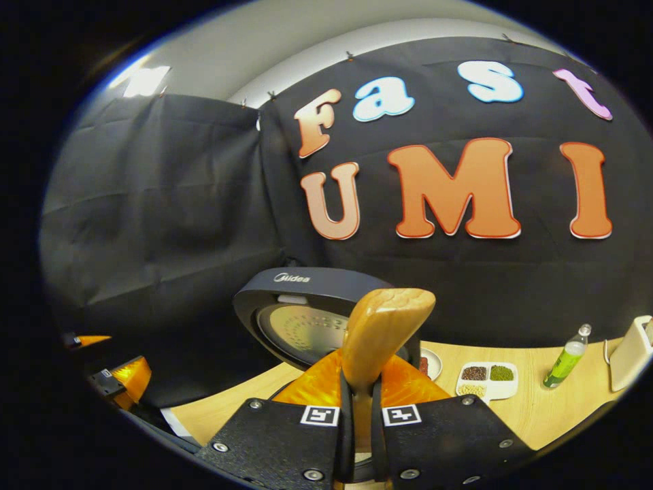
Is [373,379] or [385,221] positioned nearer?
[373,379]

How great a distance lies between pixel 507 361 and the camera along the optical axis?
0.348 m

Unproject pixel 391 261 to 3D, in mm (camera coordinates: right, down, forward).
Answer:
(207, 61, 671)

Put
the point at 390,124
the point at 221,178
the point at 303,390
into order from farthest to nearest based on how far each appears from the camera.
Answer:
the point at 221,178, the point at 390,124, the point at 303,390

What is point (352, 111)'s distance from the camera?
0.645 meters

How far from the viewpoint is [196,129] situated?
79.2cm

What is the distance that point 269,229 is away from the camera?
3.372 feet

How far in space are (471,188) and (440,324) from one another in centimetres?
48.5

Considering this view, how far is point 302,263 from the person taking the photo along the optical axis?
939mm

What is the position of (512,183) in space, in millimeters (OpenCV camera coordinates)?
(468, -189, 384)

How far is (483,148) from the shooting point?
1.348 ft

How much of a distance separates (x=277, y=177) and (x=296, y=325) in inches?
33.05

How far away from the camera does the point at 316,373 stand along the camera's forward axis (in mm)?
98

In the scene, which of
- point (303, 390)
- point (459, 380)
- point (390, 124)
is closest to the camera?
point (303, 390)

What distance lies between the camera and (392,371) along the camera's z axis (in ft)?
0.312

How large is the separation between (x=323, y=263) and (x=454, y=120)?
29.18 inches

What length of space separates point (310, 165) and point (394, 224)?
0.429m

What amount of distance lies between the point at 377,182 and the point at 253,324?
0.585m

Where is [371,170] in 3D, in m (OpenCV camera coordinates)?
(0.137, -0.274, 0.652)

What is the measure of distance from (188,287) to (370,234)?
0.789m

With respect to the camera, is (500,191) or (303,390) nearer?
(303,390)

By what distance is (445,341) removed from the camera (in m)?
0.577

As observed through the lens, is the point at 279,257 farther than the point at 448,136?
Yes
